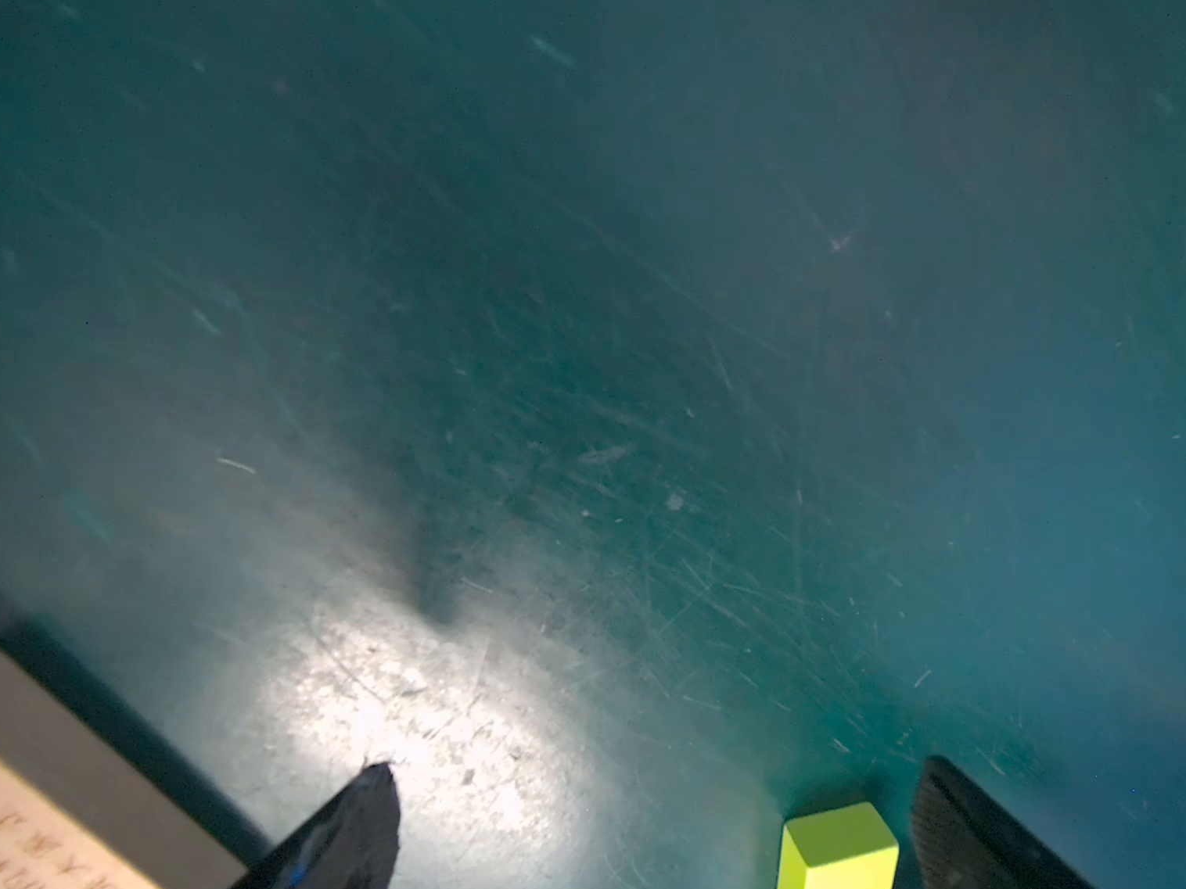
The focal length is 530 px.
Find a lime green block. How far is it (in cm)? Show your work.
Position in the image: (839, 850)
Endpoints: (781, 851), (897, 851)
Size in pixels = 897 − 781 = 116 px
Actual size ≈ 3.3 cm
Depth = focal length × actual size / size in pixels = 530 × 3.3 / 116 = 15.1 cm
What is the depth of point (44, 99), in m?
0.080
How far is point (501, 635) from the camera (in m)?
0.119
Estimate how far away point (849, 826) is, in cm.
15.6
